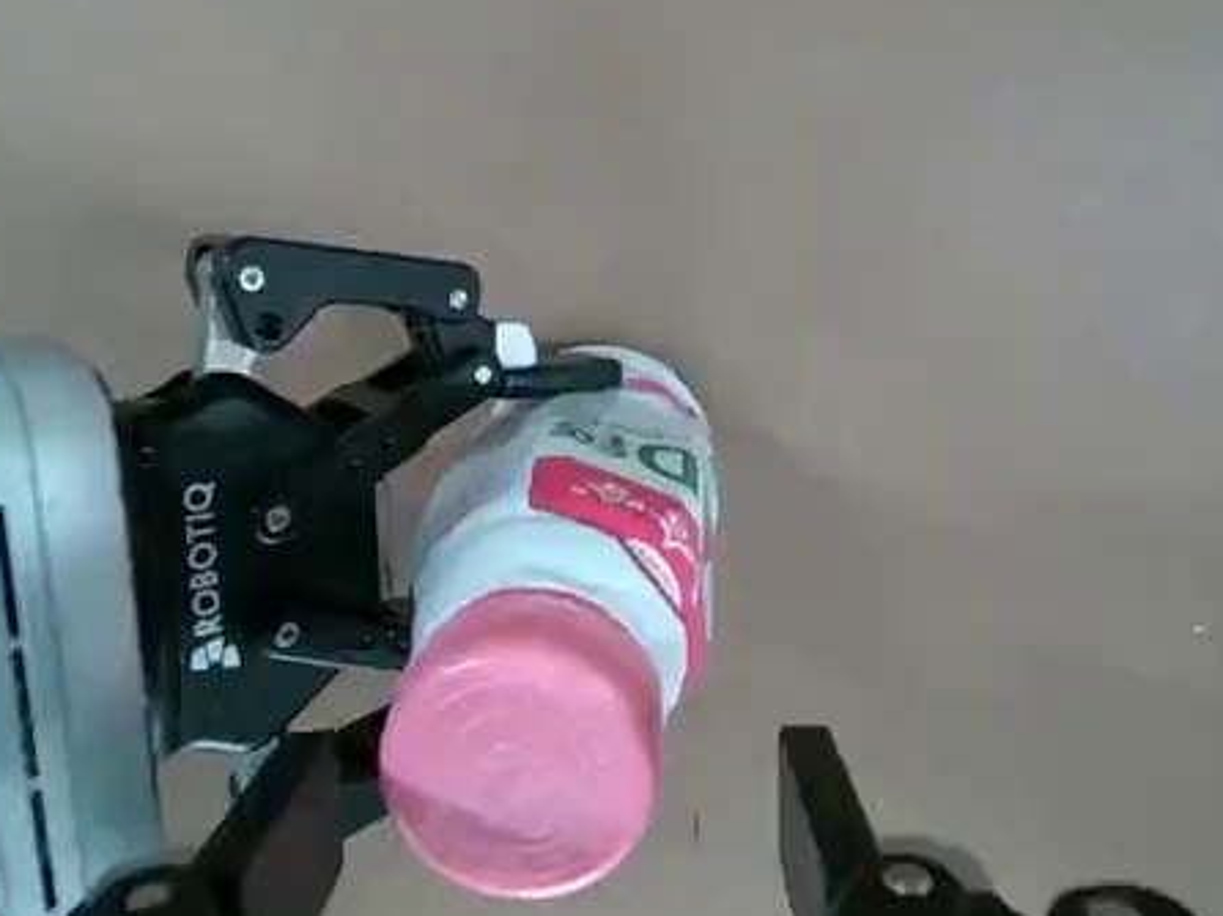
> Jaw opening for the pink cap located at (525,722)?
Edge to edge, the pink cap located at (525,722) spans 37 millimetres.
